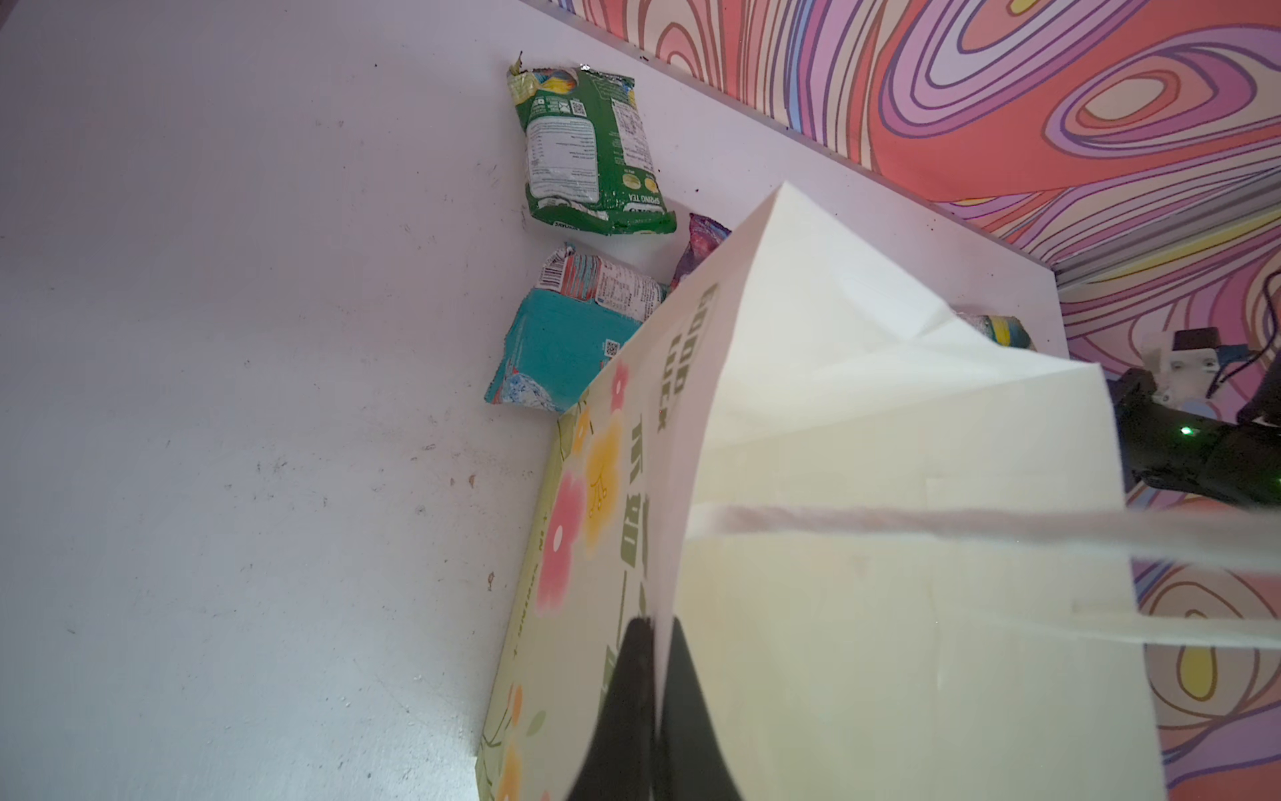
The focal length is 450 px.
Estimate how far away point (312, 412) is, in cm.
27.9
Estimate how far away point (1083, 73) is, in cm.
47.2
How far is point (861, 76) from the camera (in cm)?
49.4
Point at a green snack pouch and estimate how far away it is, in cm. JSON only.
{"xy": [589, 168], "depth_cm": 36.0}
